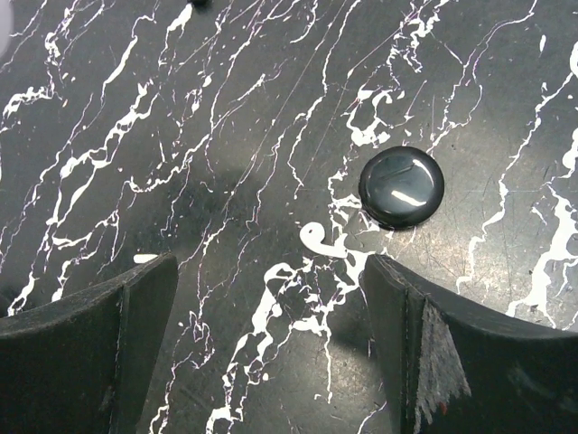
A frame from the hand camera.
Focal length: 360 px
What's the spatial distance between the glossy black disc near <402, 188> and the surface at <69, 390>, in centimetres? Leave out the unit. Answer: 18.1
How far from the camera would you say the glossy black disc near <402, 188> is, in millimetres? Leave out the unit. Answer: 205
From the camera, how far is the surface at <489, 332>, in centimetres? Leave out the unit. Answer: 6.4
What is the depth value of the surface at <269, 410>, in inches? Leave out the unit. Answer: 8.9
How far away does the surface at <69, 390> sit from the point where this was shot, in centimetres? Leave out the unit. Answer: 7.2
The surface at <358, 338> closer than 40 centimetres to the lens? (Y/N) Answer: Y
